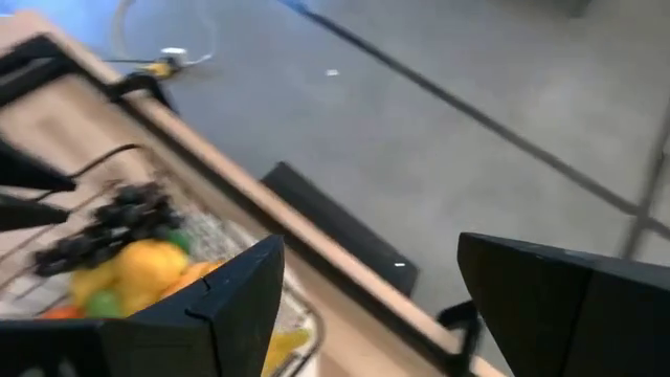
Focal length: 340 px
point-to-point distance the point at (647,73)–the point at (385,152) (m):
1.92
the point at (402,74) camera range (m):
1.86
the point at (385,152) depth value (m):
1.60
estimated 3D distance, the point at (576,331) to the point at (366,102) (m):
1.74
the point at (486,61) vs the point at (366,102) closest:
point at (366,102)
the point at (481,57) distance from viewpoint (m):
2.02
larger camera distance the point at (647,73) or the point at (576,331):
point at (647,73)
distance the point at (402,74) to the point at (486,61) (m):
0.57
